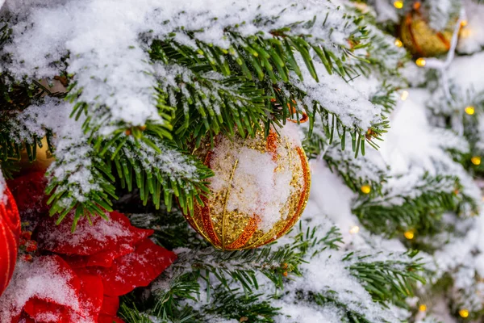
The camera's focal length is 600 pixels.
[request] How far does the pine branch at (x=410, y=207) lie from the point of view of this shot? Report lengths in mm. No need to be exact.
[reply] 526mm
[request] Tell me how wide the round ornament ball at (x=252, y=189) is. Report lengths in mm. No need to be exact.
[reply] 80mm
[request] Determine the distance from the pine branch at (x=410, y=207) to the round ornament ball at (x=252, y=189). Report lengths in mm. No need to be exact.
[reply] 233mm
